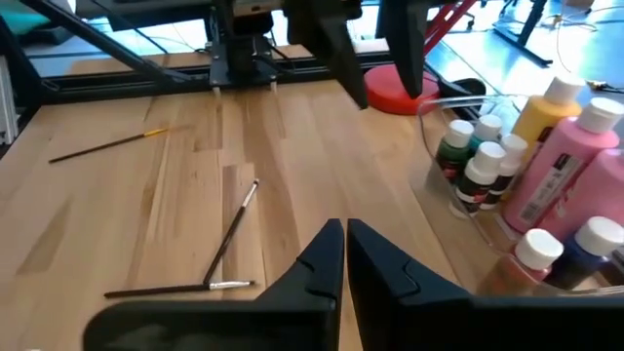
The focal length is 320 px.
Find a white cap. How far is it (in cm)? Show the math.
Location: (538, 250)
Edge pixels: (525, 264), (551, 235)
Size in pixels = √((551 − 525)² + (264 − 235)²) = 39 px
Actual size ≈ 3.1 cm
Depth = focal length × actual size ÷ size in pixels = 320 × 3.1 ÷ 39 = 25.4 cm
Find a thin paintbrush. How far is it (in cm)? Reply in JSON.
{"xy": [154, 132], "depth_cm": 50.7}
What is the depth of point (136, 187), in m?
0.423
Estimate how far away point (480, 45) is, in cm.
286.1
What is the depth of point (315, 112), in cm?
56.0
